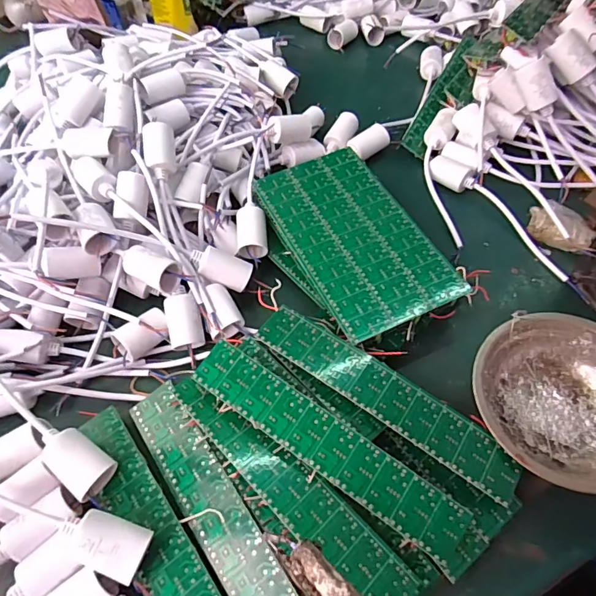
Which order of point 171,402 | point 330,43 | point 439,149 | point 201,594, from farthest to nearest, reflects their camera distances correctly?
point 330,43
point 439,149
point 171,402
point 201,594

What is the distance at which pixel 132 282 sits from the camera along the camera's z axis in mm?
407

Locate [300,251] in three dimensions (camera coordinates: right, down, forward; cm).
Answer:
(0.2, -4.1, 39.7)

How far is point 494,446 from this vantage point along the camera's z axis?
0.308 m

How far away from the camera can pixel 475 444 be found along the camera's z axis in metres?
0.308

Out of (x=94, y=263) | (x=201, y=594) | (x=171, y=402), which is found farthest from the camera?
(x=94, y=263)

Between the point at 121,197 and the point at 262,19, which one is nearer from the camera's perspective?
the point at 121,197

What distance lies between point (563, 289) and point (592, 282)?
0.024m

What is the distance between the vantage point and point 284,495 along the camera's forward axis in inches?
11.65

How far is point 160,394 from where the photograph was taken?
35.4cm

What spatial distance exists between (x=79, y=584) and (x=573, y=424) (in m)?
0.357

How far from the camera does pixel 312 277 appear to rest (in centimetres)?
38.3

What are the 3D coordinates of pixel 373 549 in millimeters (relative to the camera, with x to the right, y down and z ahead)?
(46, 156, 279)

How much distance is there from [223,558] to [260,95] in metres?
0.473

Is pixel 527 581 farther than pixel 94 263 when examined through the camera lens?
No

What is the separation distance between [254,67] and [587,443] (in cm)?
52.9

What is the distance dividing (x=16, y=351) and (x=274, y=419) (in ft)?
0.719

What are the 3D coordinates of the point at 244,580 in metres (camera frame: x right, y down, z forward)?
(-0.034, 0.179, 0.286)

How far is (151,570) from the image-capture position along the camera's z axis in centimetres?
29.0

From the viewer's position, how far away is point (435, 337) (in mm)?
391

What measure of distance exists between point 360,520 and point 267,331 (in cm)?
14.4

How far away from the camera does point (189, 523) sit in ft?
1.013

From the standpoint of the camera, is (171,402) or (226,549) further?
(171,402)
